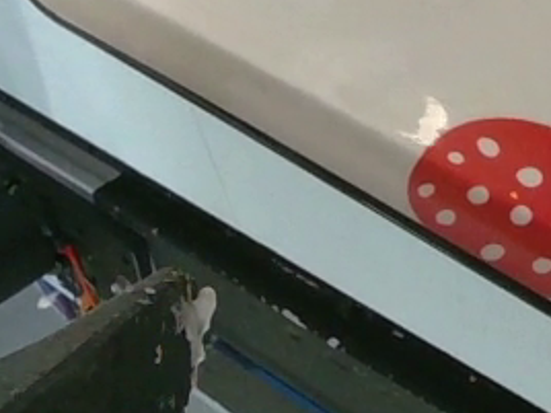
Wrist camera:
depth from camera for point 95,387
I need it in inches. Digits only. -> 4.3
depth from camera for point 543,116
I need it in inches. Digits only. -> 10.0
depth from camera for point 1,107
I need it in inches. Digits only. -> 22.5
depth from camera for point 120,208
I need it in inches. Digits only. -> 19.7
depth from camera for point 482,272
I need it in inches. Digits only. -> 11.4
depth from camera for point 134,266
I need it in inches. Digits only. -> 20.0
